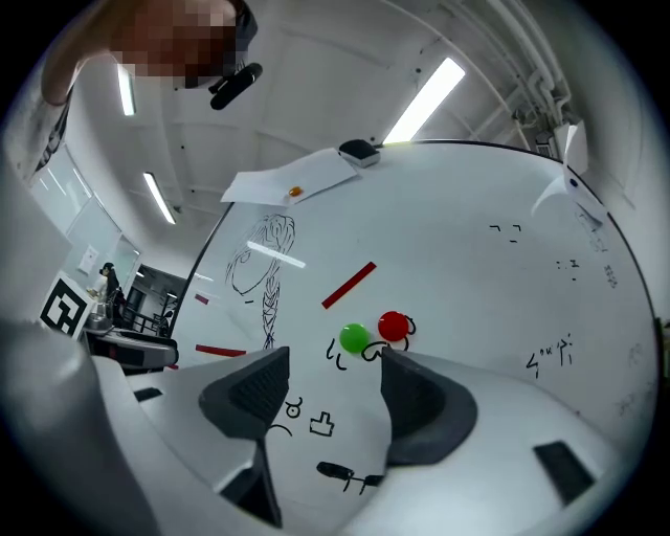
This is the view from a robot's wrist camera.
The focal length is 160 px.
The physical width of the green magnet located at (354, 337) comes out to 3 centimeters.
